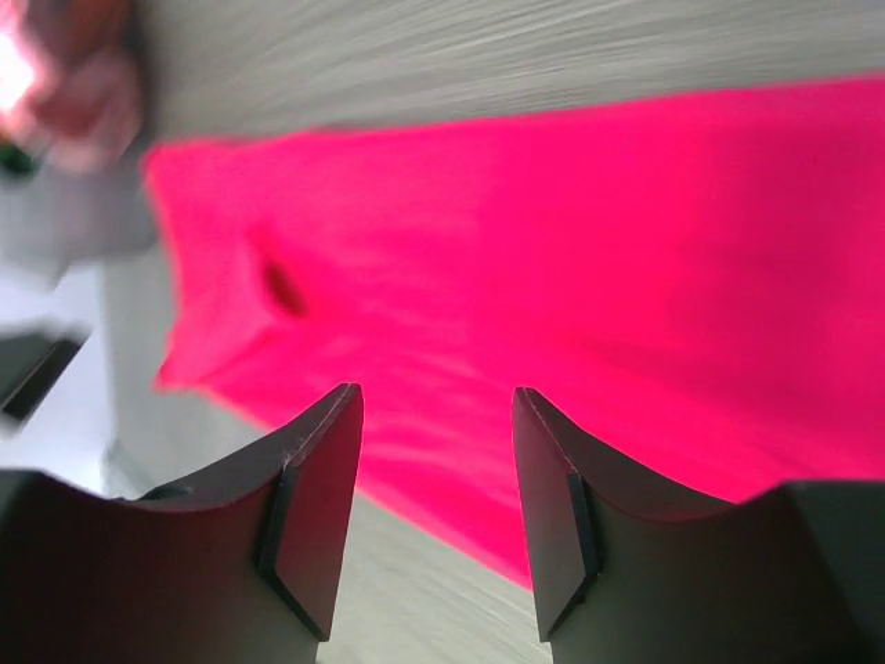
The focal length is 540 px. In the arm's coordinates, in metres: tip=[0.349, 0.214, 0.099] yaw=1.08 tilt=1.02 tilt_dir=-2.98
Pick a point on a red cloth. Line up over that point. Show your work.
Red cloth: at (665, 263)
Where the gripper would land: (583, 360)
Error right in the picture ≈ 0.031 m
Error up in the picture ≈ 0.037 m
Picture right, in the arm's axes = (cos(yaw), sin(yaw)) = (cos(1.08), sin(1.08)) = (0.471, 0.882)
Picture up, in the arm's axes = (-sin(yaw), cos(yaw)) = (-0.882, 0.471)
Move = error right * picture right + error up * picture up = 0.031 * (0.471, 0.882) + 0.037 * (-0.882, 0.471) = (-0.018, 0.045) m
Goal = tip + move = (0.349, 0.214) + (-0.018, 0.045) = (0.331, 0.259) m
Length of the move = sqrt((-0.018)^2 + 0.045^2) = 0.048 m
Lined up before the move (within 0.02 m)? 0.048 >= 0.02, so no
